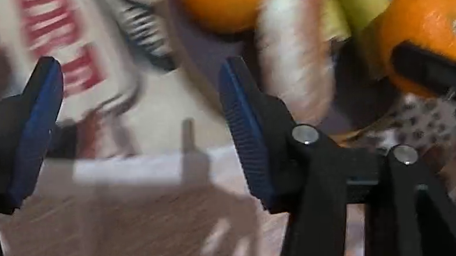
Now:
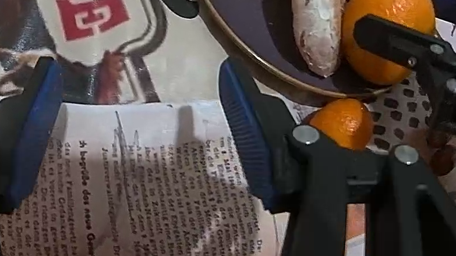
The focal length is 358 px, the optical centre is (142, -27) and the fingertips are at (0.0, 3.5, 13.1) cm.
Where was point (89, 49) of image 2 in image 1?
[69, 109]
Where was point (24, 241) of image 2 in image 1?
out of view
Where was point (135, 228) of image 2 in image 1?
out of view
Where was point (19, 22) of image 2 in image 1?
[1, 89]
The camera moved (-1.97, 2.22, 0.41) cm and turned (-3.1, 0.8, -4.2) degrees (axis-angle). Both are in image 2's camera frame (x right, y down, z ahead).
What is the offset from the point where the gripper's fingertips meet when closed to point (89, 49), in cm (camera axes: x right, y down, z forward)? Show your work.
Same point in image 1: (69, 109)
Lens distortion: too large to triangulate
Depth ~ 18.6 cm
Right of the camera = (x - centre x) * depth / focal length = (89 - 142) * 18.6 / 358 = -2.8 cm
Down from the camera = (y - centre y) * depth / focal length = (49 - (-27)) * 18.6 / 358 = 3.9 cm
From the fingertips = (right, down, depth) - fingertips = (-2.8, 3.9, 18.6) - (0.0, 3.5, 13.1) = (-2.8, 0.4, 5.5) cm
If I closed now, would that point be between the fingertips? no
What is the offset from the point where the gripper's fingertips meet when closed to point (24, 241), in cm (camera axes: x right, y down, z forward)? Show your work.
Same point in image 1: out of view, so can't triangulate
Depth ~ 11.9 cm
Right of the camera ~ -5.2 cm
Down from the camera ~ 11.9 cm
From the fingertips = (right, down, depth) - fingertips = (-5.2, 11.9, 11.9) - (0.0, 3.5, 13.1) = (-5.2, 8.4, -1.2) cm
If I closed now, would that point be between the fingertips? no
